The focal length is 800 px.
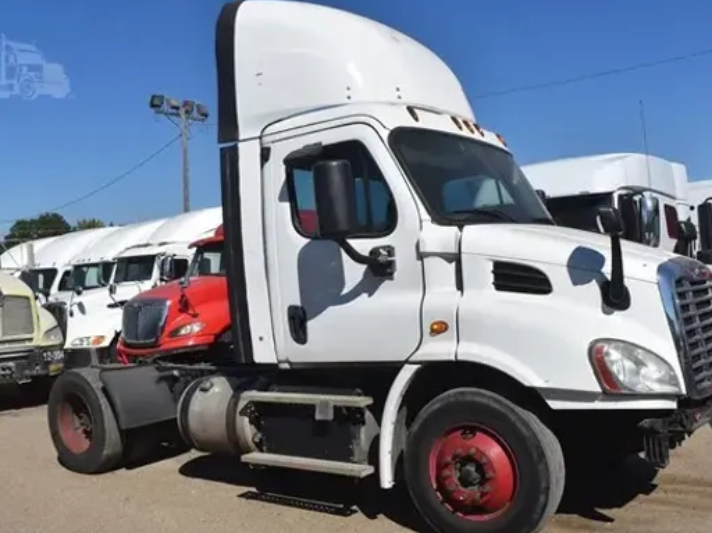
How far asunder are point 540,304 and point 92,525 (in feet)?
11.5

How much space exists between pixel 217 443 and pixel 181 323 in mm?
2123

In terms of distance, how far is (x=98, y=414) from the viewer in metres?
6.97

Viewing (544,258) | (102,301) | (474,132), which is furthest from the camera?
(102,301)

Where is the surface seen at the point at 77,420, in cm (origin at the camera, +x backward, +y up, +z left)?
(-736, -142, 256)

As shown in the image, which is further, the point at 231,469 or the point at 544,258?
the point at 231,469

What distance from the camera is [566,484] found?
20.3ft

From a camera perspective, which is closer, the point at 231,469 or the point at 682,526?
the point at 682,526

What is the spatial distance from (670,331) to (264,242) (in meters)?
2.84

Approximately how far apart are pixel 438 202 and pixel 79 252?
58.2ft

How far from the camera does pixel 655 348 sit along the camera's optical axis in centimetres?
449

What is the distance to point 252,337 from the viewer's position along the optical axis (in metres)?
5.95

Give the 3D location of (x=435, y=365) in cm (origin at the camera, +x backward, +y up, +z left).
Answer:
(-506, -63, -51)

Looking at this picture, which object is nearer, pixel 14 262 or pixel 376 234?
pixel 376 234

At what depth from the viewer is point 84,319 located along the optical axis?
1304 cm

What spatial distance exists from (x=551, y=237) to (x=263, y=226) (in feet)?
6.93

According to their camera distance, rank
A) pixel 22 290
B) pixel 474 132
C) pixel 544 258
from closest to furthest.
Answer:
pixel 544 258, pixel 474 132, pixel 22 290

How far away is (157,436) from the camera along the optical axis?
7.31 meters

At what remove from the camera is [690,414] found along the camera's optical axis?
464cm

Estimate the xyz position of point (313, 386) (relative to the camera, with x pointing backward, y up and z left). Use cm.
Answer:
(-575, -86, 30)

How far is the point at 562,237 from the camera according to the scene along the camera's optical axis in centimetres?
487

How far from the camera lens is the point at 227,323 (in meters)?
7.86

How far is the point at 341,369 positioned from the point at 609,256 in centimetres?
199
